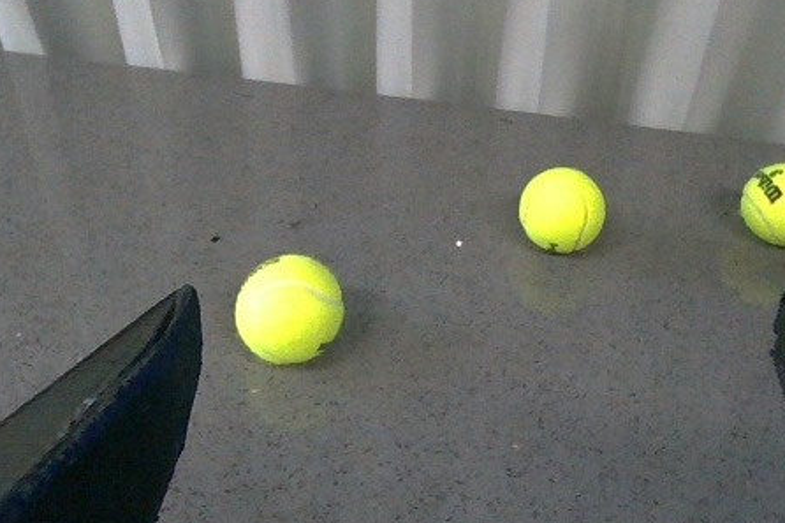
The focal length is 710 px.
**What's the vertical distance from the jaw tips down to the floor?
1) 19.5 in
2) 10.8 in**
2

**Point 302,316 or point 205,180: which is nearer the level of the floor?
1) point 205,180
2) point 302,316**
1

